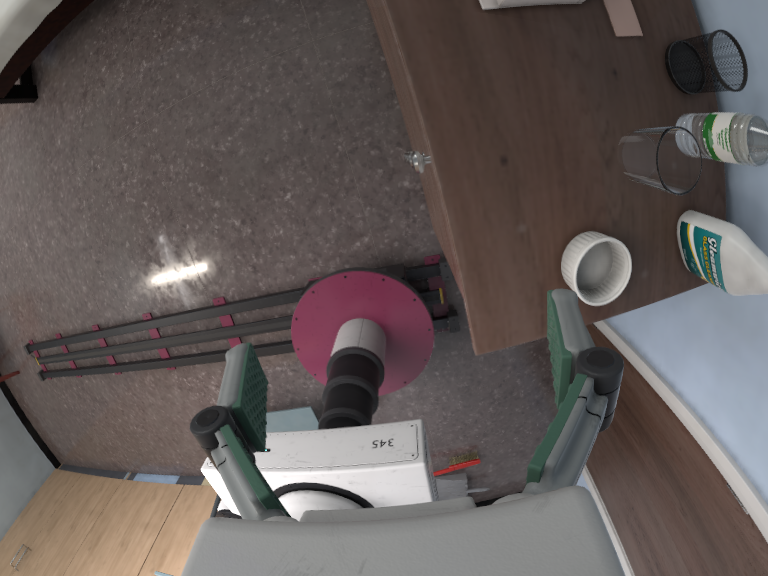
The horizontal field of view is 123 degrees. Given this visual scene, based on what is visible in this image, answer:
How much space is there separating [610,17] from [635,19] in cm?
4.5

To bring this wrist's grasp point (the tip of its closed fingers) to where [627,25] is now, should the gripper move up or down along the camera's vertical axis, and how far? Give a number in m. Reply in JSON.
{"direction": "up", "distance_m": 0.370}

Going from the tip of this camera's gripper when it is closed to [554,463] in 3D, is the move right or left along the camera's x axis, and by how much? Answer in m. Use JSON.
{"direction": "right", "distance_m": 0.032}

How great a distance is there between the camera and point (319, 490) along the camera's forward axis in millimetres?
492

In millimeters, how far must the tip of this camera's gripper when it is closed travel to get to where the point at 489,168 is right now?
314

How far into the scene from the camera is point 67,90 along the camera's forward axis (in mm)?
1048

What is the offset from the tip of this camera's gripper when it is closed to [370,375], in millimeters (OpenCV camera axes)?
(-41, 197, 730)

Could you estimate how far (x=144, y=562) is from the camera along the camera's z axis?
1223mm

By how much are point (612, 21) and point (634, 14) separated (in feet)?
0.15

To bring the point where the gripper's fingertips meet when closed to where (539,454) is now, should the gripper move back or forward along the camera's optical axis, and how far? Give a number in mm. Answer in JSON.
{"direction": "back", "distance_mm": 84}

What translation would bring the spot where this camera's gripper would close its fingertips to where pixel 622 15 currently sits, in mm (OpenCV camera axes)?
(307, -382, 142)

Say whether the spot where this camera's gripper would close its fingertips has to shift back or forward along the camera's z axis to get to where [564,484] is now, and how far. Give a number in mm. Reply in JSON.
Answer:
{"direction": "back", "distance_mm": 88}

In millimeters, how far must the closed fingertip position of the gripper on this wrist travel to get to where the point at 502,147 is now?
326

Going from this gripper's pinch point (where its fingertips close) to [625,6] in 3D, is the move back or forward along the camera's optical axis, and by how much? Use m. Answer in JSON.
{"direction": "forward", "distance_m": 0.136}

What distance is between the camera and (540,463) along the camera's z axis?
7.0 cm

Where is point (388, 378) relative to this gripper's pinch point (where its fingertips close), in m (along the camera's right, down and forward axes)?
(0.009, 0.286, 1.046)

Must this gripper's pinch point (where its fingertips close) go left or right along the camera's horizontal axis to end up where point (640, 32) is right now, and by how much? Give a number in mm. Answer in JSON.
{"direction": "right", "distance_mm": 336}

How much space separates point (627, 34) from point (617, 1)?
4.9cm

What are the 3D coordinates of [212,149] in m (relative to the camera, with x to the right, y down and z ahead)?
(-0.648, -0.524, 1.180)

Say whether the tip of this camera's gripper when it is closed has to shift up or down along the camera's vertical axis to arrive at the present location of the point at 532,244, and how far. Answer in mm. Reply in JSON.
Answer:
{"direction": "up", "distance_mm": 79}
